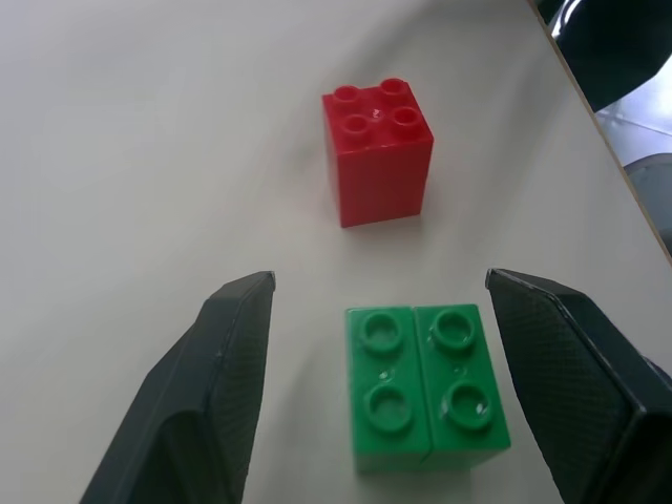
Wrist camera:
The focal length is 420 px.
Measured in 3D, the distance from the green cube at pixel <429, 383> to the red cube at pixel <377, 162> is 2.8 inches.
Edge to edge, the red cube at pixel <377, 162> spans 1.2 inches.
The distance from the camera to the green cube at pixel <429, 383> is 3.5 inches.
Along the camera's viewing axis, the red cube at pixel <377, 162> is 5.2 inches out.
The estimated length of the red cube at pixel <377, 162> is 1.8 inches.
